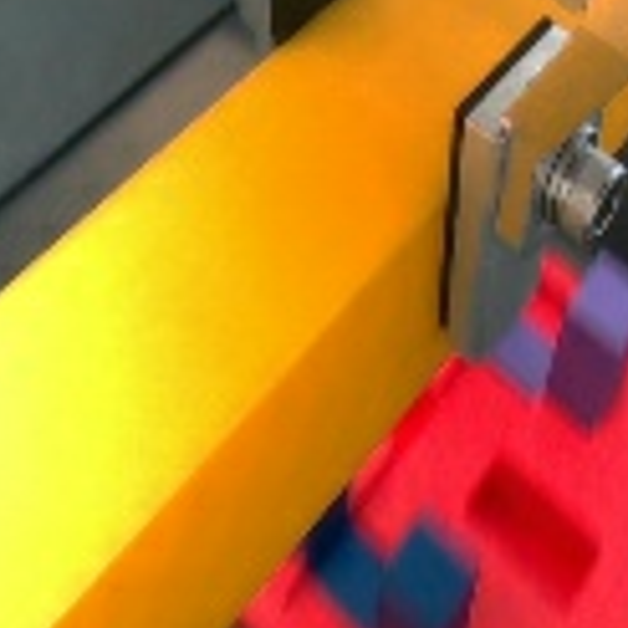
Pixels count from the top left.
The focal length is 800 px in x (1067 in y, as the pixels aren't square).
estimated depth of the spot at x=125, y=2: 60.8cm
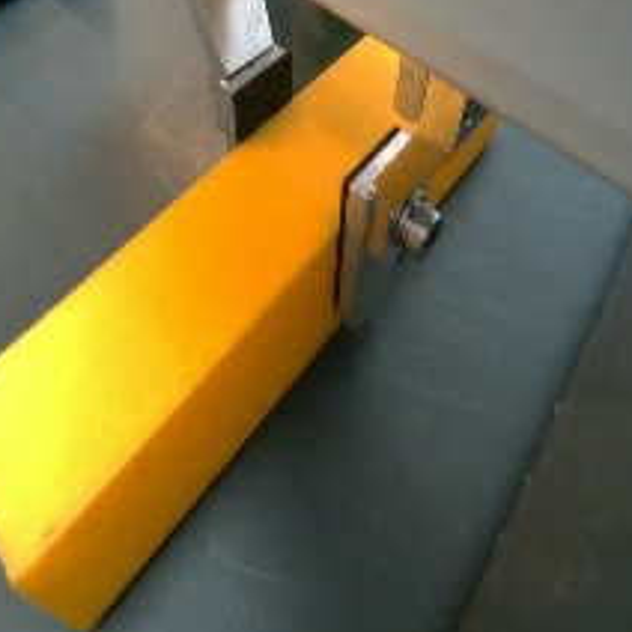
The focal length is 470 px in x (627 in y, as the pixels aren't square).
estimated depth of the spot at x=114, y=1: 22.7cm
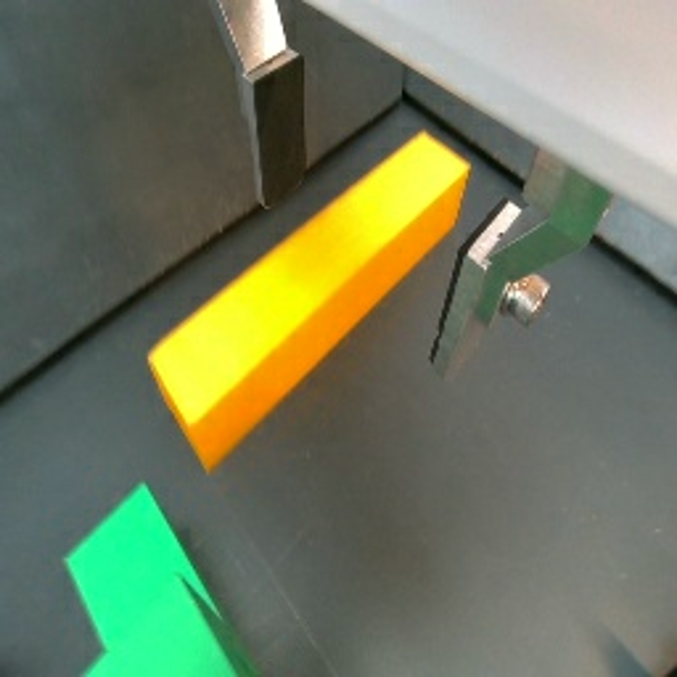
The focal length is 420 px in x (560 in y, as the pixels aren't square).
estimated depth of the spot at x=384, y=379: 22.8cm
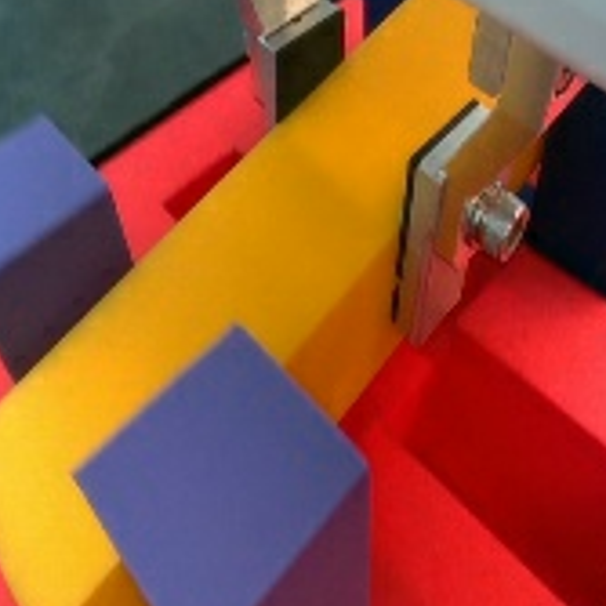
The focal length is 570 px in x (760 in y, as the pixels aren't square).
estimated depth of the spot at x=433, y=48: 14.4cm
